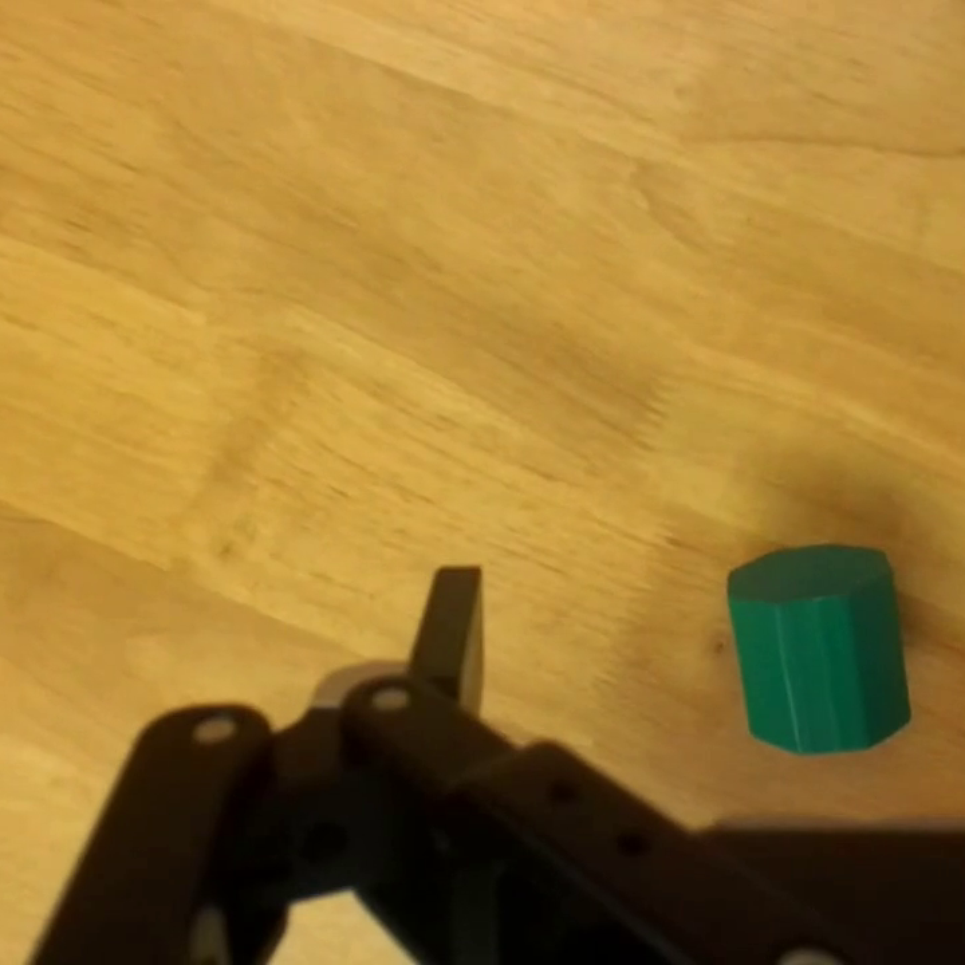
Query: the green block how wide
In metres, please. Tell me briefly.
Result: Measured across, the green block comes to 0.037 m.
